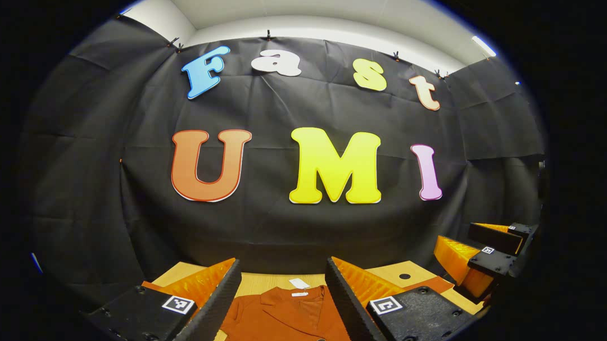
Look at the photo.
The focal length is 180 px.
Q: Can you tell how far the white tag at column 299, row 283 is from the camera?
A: 54.0 cm.
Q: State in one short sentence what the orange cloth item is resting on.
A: The orange cloth item is on the wooden table.
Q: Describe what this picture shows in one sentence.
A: A wide-angle view shows gripper jaws reaching over a wooden table with a rust-orange garment on it, in front of a black curtain with colourful letters spelling "Fast UMI".
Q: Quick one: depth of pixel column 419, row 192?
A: 67.0 cm.
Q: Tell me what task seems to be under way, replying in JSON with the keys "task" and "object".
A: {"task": "handling or folding a garment", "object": "rust-orange garment"}
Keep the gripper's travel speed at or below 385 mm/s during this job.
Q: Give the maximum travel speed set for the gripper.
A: 385 mm/s
